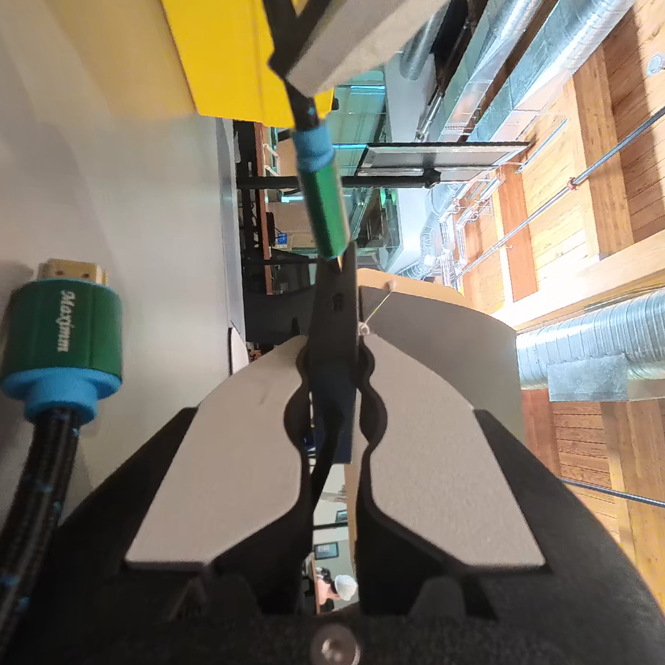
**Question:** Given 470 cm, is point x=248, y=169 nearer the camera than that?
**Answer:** yep

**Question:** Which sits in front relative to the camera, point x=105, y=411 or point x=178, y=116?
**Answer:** point x=105, y=411

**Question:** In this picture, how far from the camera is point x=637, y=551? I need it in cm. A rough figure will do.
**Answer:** 272 cm

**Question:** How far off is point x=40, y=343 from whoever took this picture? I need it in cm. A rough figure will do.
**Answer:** 8 cm

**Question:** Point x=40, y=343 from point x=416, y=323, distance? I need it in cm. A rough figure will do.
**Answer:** 42 cm

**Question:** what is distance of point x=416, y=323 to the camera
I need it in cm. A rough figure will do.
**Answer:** 47 cm

